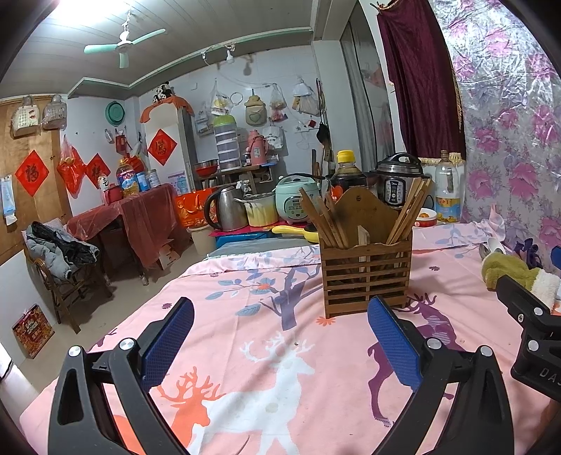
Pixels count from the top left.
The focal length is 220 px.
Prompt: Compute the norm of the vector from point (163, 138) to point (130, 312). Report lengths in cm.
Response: roughly 188.2 centimeters

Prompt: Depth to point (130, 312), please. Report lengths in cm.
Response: 123.5 centimeters from the camera.

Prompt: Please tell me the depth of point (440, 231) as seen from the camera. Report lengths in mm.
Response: About 552 millimeters from the camera.

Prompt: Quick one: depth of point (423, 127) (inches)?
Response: Somewhere near 31.2 inches.

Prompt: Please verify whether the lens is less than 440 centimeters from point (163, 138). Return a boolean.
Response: true

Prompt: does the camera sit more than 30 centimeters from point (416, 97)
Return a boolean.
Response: true

